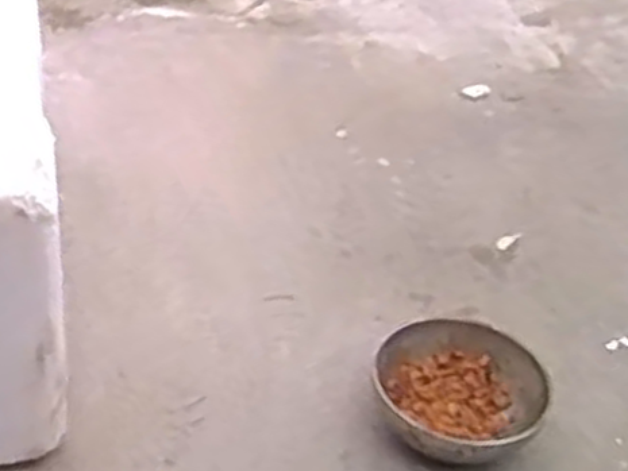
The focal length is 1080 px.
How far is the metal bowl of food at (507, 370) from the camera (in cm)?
85.0
